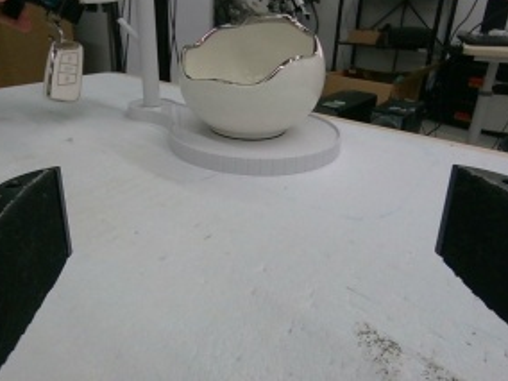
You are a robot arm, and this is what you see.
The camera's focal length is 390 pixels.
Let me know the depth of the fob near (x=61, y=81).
402mm
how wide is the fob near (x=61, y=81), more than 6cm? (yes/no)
no
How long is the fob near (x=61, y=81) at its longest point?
59mm
